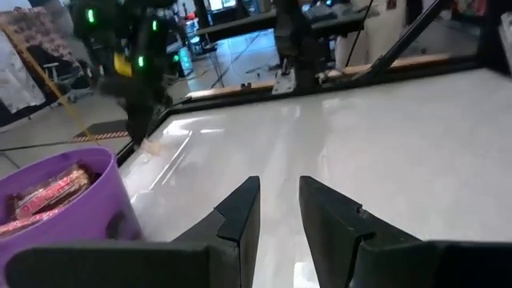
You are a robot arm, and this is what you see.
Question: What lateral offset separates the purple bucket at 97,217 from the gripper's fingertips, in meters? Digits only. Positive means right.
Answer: -0.153

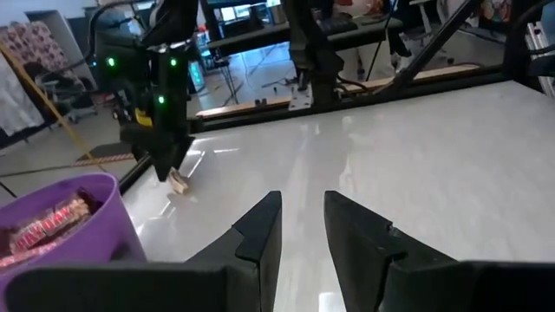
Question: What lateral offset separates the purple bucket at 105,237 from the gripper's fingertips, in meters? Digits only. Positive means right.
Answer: -0.156

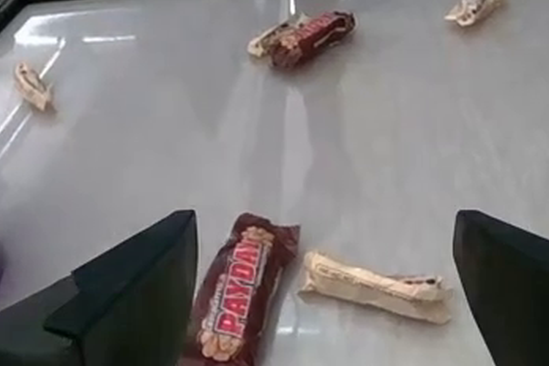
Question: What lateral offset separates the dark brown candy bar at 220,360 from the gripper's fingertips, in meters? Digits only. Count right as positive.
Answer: -0.038

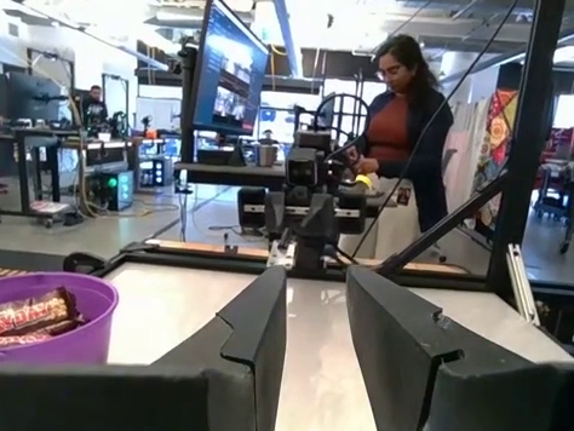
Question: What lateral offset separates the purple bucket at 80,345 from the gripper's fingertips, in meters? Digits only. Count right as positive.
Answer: -0.163

